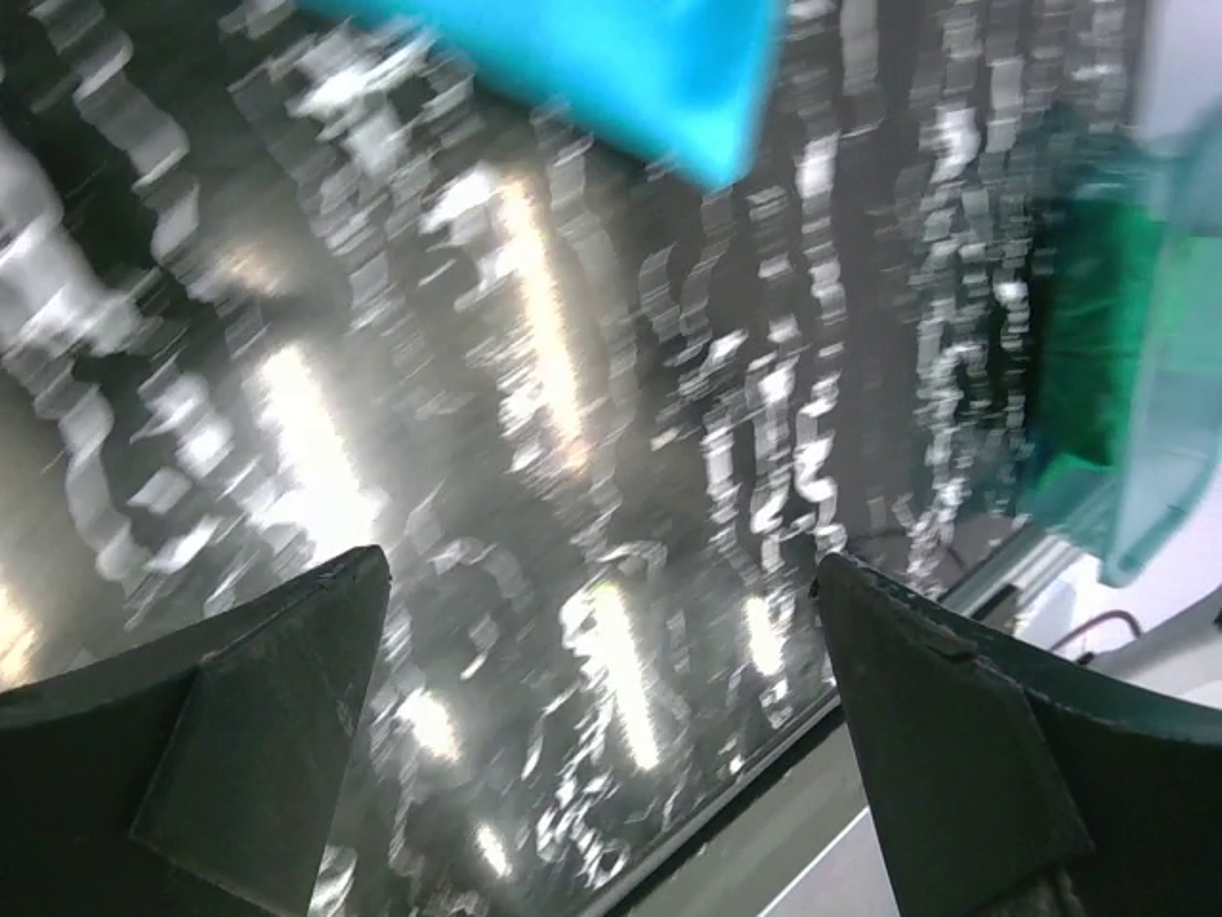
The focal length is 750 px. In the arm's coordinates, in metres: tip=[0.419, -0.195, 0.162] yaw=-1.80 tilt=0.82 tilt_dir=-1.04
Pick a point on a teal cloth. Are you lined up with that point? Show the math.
Teal cloth: pixel (663, 77)
Going straight down, the gripper lands at: (344, 403)
Error right in the image ≈ 0.102 m
Error up in the image ≈ 0.109 m
Image right, in the arm's axes = (cos(yaw), sin(yaw)) = (cos(-1.80), sin(-1.80)) = (-0.227, -0.974)
Image up, in the arm's axes = (-sin(yaw), cos(yaw)) = (0.974, -0.227)
Move = error right × image right + error up × image up = 0.102 × (-0.227, -0.974) + 0.109 × (0.974, -0.227) = (0.083, -0.124) m
Goal = tip + move = (0.419, -0.195) + (0.083, -0.124) = (0.502, -0.319) m
Length of the move = √(0.083² + (-0.124)²) = 0.149 m
Lined up (within 0.02 m)? 0.149 ≥ 0.02, so no
